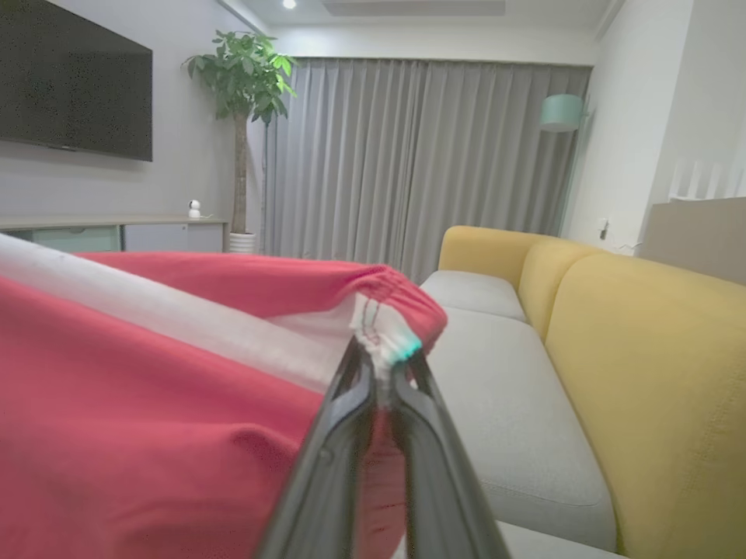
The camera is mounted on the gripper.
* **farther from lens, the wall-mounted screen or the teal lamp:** The teal lamp.
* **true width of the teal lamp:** 1 ft.
